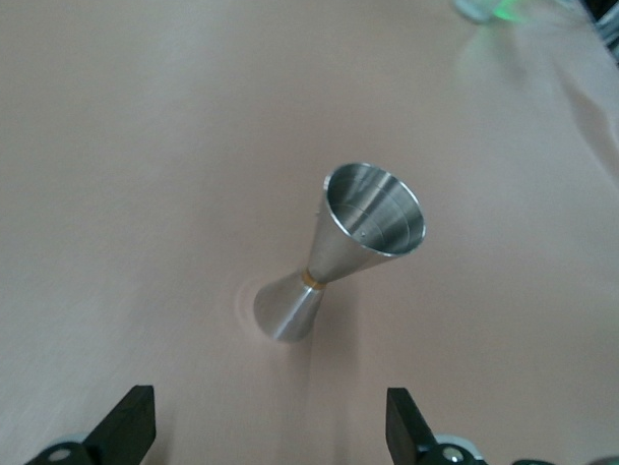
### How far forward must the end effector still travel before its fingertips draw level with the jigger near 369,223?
2.7cm from the fingertips.

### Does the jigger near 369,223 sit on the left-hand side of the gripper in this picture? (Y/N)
N

